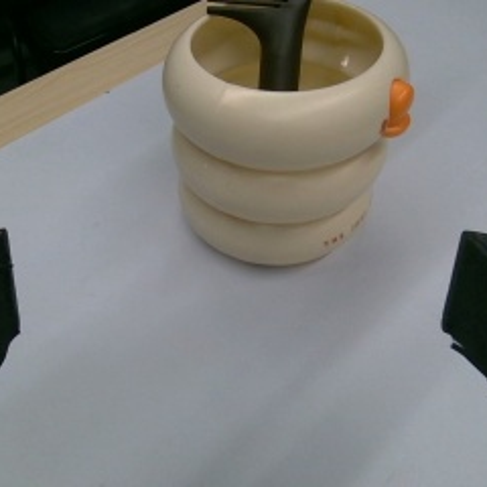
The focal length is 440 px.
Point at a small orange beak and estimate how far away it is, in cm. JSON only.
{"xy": [396, 122], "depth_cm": 17.0}
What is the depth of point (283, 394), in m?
0.19
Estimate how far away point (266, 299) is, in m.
0.22
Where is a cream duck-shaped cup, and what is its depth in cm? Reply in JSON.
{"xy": [281, 151], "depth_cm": 16.7}
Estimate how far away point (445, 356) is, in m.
0.20
